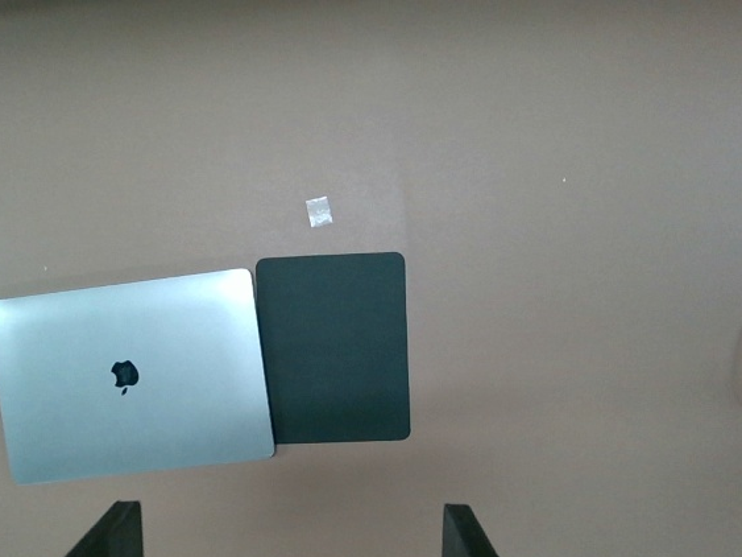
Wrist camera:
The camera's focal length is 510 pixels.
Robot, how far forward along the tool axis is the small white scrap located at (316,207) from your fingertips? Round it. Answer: 0.41 m.
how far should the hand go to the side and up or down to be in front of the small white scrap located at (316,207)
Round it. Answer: Right: 0.00 m, up: 0.15 m.
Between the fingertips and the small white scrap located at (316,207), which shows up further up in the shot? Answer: The small white scrap located at (316,207).
